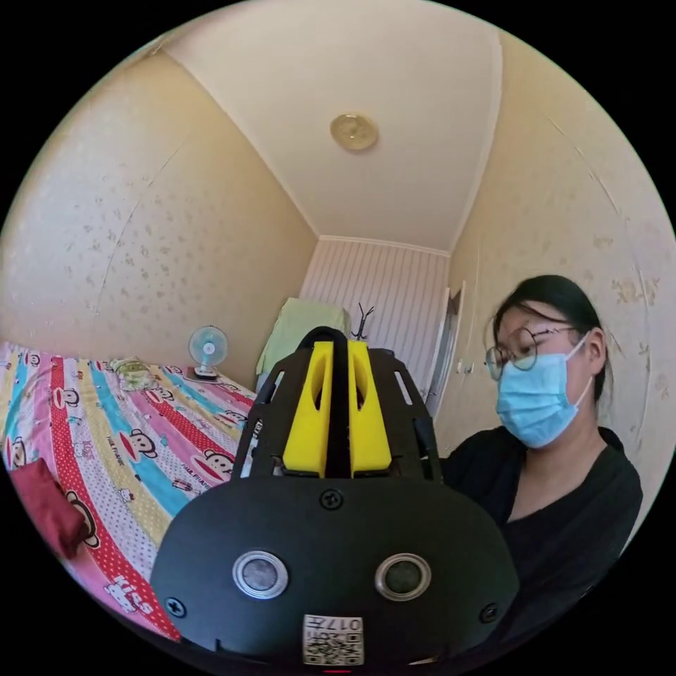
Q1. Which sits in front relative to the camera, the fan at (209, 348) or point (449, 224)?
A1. The nearer one is the fan at (209, 348).

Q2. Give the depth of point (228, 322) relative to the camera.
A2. Its depth is about 200.8 cm.

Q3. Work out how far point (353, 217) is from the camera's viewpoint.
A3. The depth is 236.5 cm.

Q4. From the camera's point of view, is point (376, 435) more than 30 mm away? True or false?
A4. true

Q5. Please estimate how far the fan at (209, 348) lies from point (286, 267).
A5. ~158.5 cm

